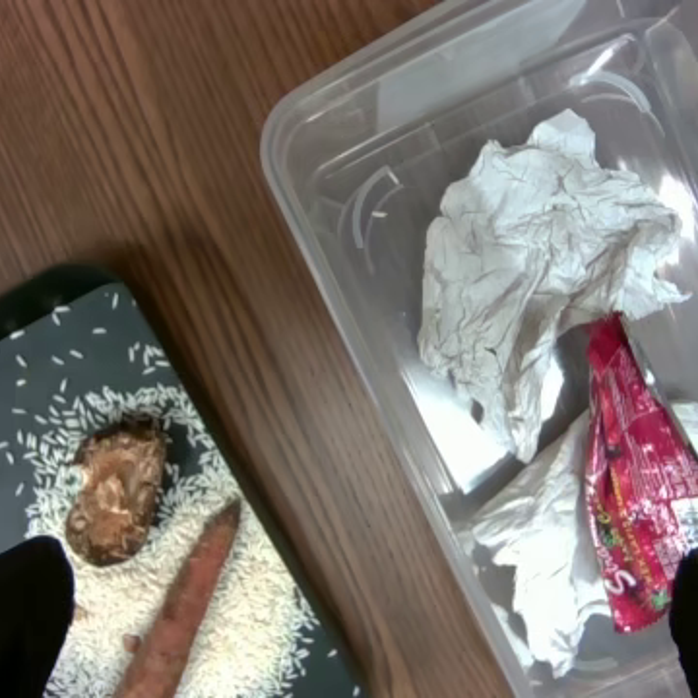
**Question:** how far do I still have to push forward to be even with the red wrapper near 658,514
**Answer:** 14.2 centimeters

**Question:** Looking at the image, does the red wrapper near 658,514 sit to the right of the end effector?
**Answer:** yes

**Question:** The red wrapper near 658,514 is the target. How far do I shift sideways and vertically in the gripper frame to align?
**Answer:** right 12.3 centimeters and down 11.1 centimeters

